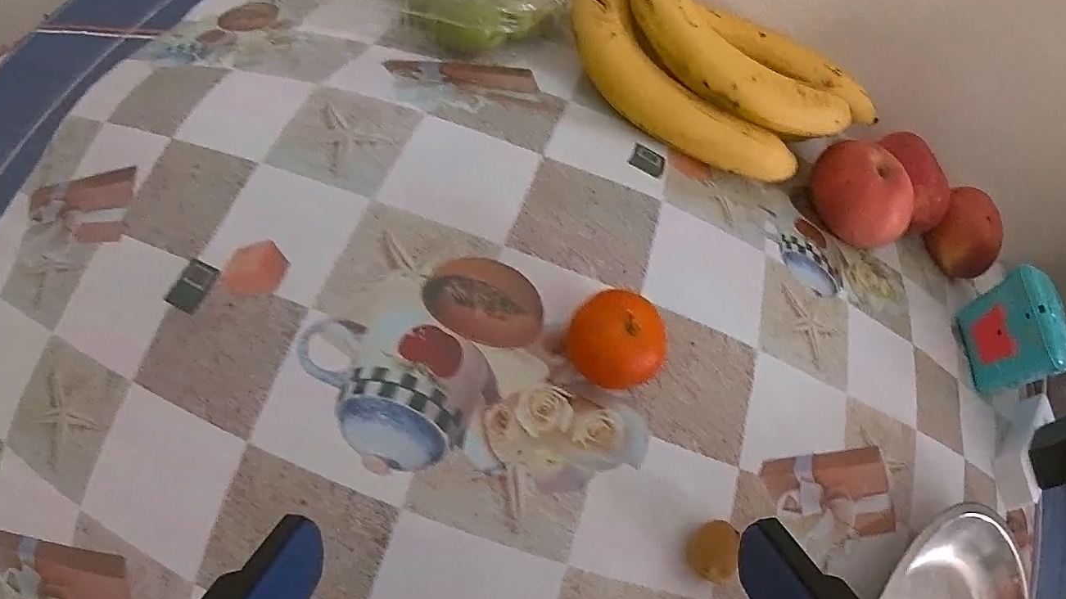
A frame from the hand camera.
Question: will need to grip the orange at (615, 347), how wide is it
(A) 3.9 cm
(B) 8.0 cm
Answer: (A) 3.9 cm

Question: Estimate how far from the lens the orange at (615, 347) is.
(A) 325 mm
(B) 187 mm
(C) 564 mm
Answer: (B) 187 mm

